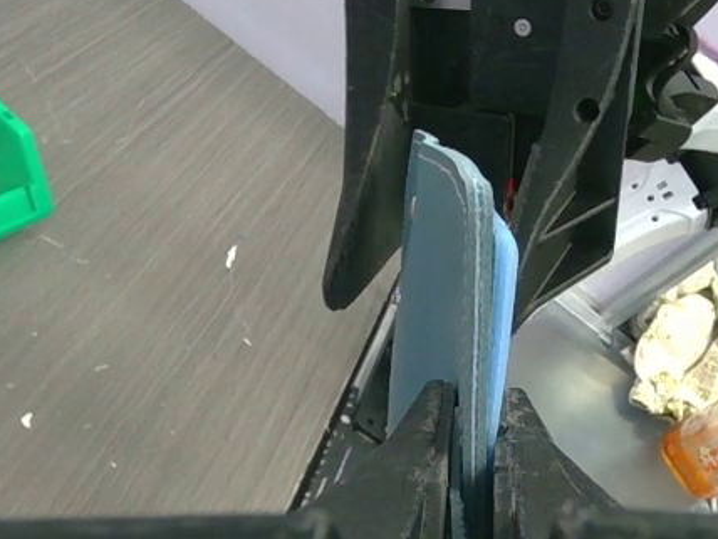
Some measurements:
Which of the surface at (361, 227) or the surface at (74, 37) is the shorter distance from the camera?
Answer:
the surface at (361, 227)
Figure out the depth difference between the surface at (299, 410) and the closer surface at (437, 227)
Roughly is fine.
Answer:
20 inches
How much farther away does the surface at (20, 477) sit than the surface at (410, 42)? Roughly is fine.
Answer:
9 inches
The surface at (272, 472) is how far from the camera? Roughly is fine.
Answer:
23 inches
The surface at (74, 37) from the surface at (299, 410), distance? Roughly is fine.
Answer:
17 inches
